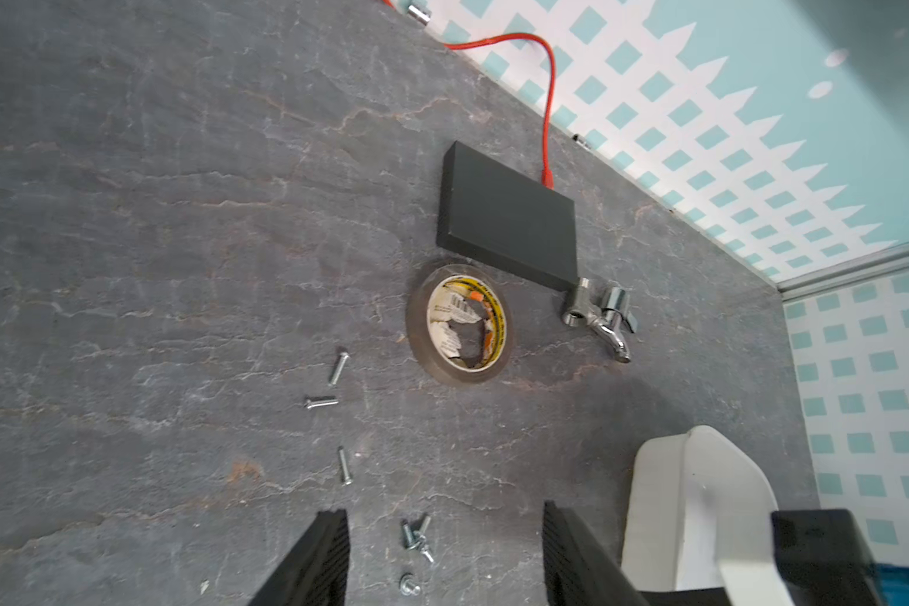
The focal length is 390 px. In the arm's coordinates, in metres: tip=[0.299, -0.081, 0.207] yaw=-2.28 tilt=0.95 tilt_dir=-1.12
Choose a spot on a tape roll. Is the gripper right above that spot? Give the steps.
Tape roll: at (441, 300)
Where the gripper would land: (294, 497)
Error right in the picture ≈ 0.104 m
Error up in the picture ≈ 0.146 m
Picture right, in the arm's axes = (cos(yaw), sin(yaw)) = (cos(-2.28), sin(-2.28)) = (-0.651, -0.759)
Picture up, in the arm's axes = (-sin(yaw), cos(yaw)) = (0.759, -0.651)
Move = error right × picture right + error up × picture up = 0.104 × (-0.651, -0.759) + 0.146 × (0.759, -0.651) = (0.043, -0.174) m
Goal = tip + move = (0.299, -0.081) + (0.043, -0.174) = (0.342, -0.255) m
Length of the move = √(0.043² + (-0.174)²) = 0.179 m
Lined up (within 0.02 m)? 0.179 ≥ 0.02, so no
